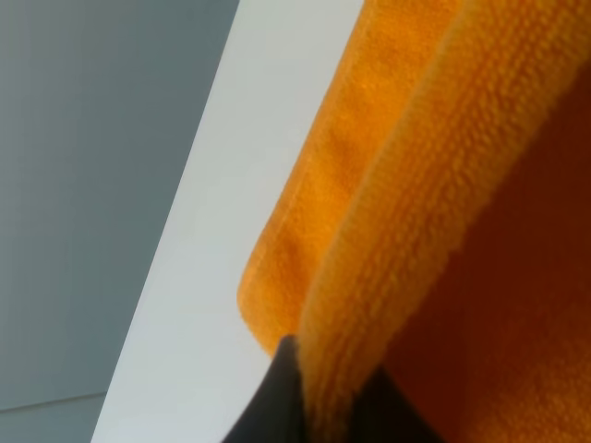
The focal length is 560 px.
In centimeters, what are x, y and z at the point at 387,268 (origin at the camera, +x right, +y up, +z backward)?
(1.4, -0.7, -9.2)

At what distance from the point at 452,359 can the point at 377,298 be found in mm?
29

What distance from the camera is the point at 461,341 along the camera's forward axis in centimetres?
11.0

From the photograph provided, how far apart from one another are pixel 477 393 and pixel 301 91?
0.151 m

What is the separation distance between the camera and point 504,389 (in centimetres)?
11.0

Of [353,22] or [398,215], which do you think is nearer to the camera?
[398,215]

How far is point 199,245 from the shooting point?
0.881 ft

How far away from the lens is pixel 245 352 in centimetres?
24.3

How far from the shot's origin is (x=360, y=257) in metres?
0.093

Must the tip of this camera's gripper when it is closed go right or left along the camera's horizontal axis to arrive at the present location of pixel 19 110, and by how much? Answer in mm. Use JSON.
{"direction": "left", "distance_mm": 201}

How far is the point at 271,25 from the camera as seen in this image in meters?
0.242

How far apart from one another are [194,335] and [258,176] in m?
0.084

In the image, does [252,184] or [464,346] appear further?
[252,184]

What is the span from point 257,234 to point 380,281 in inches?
6.02

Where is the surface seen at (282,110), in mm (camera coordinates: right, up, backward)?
(-8, 48, -236)

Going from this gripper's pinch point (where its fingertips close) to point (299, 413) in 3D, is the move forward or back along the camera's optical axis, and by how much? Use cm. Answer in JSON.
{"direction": "back", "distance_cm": 3.4}

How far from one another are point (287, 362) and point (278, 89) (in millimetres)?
157

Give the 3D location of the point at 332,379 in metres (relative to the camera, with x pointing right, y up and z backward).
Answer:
(0.005, -0.025, -0.090)

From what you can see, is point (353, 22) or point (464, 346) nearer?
point (464, 346)

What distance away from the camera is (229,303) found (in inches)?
9.88

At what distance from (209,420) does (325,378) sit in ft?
0.603

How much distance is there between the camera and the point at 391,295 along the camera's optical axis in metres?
0.092

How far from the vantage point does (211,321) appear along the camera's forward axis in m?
0.259

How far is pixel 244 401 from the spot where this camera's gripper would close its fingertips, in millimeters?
130

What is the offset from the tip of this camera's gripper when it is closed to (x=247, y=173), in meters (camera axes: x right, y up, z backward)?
(-0.027, 0.053, -0.124)

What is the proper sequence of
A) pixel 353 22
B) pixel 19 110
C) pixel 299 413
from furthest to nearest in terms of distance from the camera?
pixel 19 110 > pixel 353 22 > pixel 299 413

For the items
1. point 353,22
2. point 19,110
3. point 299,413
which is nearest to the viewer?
point 299,413
